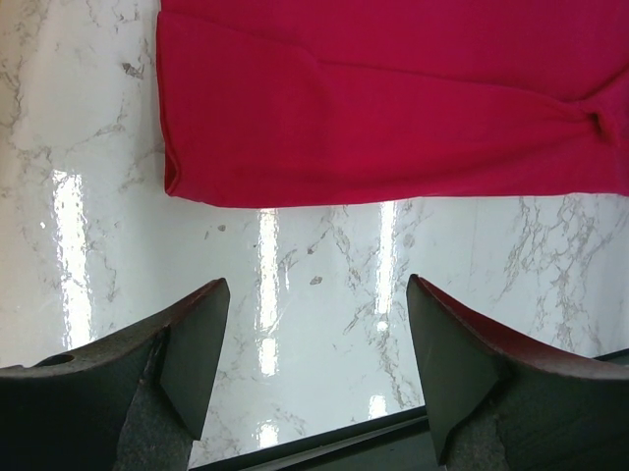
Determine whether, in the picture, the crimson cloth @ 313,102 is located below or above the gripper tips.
above

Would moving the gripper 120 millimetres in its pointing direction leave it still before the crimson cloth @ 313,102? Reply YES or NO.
YES

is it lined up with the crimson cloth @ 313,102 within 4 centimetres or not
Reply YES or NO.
YES

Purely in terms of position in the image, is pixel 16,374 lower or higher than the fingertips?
lower

